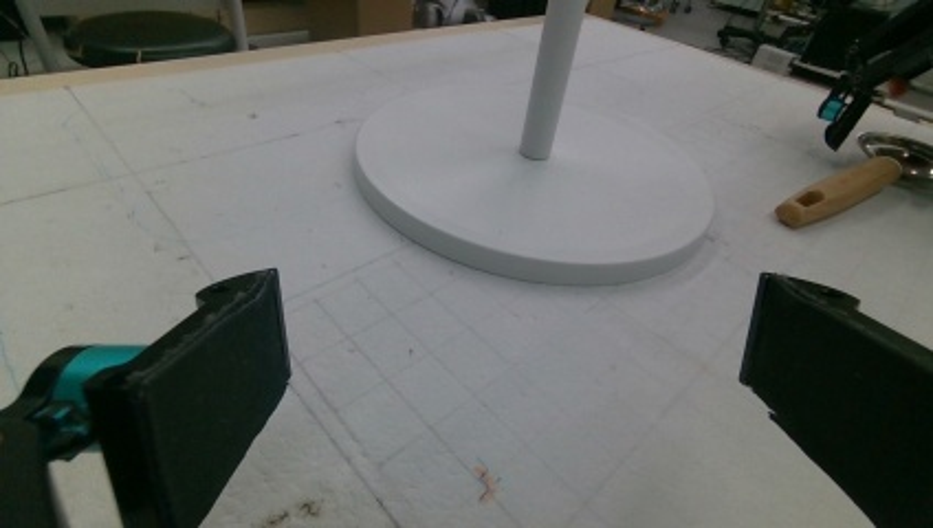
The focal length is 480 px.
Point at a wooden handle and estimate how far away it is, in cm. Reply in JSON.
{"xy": [852, 183], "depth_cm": 31.1}
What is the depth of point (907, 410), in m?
0.07
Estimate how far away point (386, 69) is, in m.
0.44
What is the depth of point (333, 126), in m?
0.33
